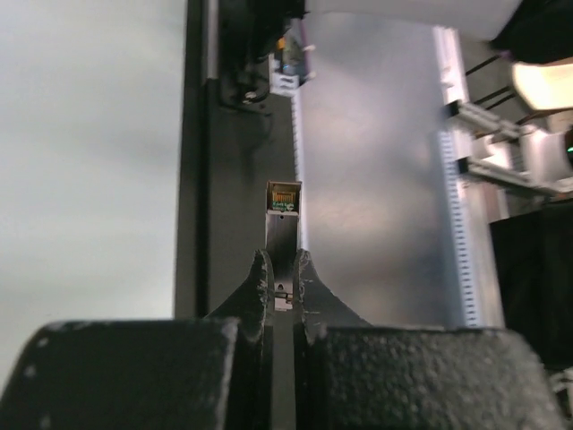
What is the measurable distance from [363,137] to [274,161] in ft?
0.588

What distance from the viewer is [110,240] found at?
32.2 centimetres

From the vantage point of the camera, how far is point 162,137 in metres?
0.369

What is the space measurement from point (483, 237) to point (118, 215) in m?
0.664

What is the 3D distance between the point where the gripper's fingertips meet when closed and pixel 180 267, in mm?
234

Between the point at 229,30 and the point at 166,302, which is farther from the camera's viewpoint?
the point at 229,30

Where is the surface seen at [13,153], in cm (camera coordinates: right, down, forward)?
(-23.2, -5.4, 29.2)

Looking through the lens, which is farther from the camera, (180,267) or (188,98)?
(188,98)

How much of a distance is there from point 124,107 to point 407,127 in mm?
462

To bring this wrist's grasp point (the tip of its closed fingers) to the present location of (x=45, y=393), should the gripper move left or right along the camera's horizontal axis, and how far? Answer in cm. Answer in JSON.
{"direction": "left", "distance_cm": 2.0}

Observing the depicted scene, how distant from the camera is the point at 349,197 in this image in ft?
1.652

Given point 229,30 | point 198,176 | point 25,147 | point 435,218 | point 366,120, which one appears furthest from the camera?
point 435,218

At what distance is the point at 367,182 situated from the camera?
1.740 ft

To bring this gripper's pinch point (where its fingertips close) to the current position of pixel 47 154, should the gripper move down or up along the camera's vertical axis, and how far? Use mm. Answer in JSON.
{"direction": "up", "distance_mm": 73}

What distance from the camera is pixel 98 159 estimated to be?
328 mm

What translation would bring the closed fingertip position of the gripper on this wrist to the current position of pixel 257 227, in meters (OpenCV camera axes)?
(-0.036, -0.006, 0.257)

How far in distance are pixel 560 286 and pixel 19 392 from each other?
0.914m

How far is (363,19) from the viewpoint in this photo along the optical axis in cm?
60.7

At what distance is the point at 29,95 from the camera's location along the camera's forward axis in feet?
1.006

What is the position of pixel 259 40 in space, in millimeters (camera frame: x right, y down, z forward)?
(-35, -203, 399)

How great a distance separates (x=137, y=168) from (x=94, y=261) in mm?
98

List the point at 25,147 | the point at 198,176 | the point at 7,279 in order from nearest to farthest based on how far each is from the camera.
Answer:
the point at 7,279 → the point at 25,147 → the point at 198,176

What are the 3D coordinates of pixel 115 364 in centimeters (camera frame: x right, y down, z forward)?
(-1.6, 1.4, 3.2)

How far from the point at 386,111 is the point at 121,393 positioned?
61.8 cm

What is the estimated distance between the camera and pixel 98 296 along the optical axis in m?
0.308

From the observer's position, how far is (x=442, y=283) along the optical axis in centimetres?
59.3
